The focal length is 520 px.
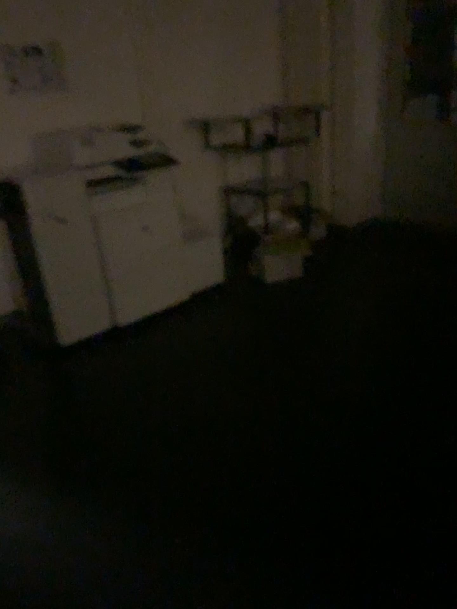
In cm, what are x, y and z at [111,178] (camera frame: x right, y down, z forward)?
(-68, -71, 306)

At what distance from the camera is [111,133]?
134 inches

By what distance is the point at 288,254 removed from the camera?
3.77m

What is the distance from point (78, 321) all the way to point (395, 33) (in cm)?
347

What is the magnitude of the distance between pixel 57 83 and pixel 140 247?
4.05 feet

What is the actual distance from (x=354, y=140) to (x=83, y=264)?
2.66 metres

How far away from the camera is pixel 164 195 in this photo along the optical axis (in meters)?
3.24

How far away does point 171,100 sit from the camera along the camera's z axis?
3.98 metres

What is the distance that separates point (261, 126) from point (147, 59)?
120 centimetres

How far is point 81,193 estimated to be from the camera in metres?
2.92

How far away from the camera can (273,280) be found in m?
3.80

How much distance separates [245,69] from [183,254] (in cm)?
196

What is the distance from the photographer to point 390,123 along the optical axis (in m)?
4.64

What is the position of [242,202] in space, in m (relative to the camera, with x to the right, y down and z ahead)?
(0.14, -0.88, 4.77)

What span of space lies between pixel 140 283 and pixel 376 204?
2.73 metres

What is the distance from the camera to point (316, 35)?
13.9ft

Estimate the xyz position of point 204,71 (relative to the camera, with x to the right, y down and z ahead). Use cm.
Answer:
(-18, -181, 415)

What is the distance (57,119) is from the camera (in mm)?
3416
